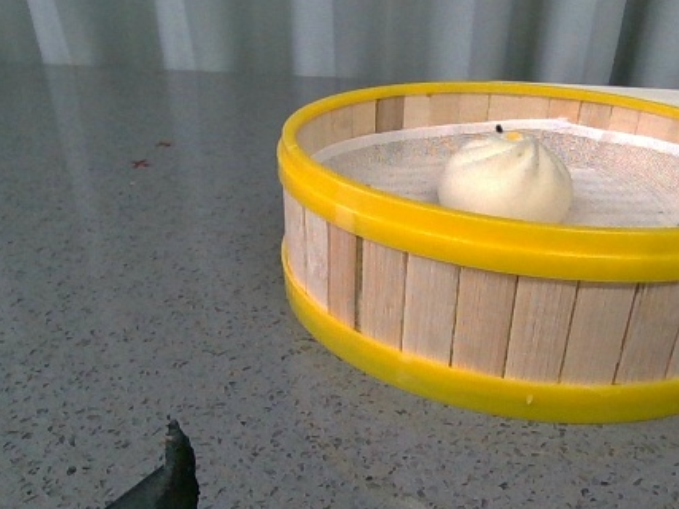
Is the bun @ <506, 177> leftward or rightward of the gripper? Right!
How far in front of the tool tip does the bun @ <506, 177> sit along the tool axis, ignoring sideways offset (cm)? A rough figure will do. 18 cm ahead.
